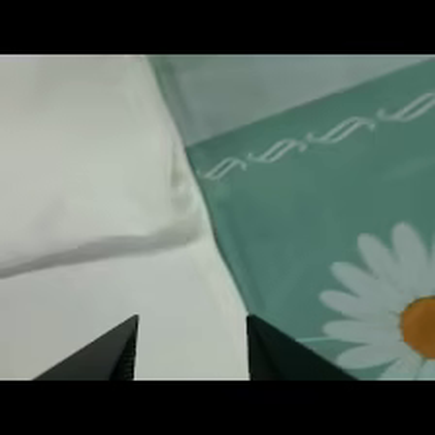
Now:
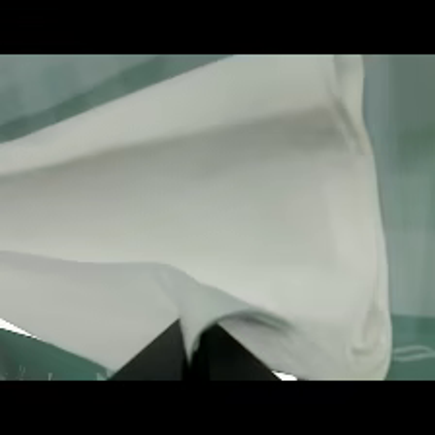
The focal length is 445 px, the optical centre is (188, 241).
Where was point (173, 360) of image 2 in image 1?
on the gripper
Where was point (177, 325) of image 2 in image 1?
on the gripper
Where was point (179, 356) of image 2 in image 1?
on the gripper
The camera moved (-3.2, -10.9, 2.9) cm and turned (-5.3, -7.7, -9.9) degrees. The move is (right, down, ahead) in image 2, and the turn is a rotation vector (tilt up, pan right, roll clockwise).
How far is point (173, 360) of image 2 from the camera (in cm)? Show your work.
Same point in image 1: it moves with the camera, so can't triangulate
Estimated depth ≈ 14.5 cm
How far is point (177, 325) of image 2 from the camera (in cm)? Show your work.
Same point in image 1: it moves with the camera, so can't triangulate
Estimated depth ≈ 18.1 cm
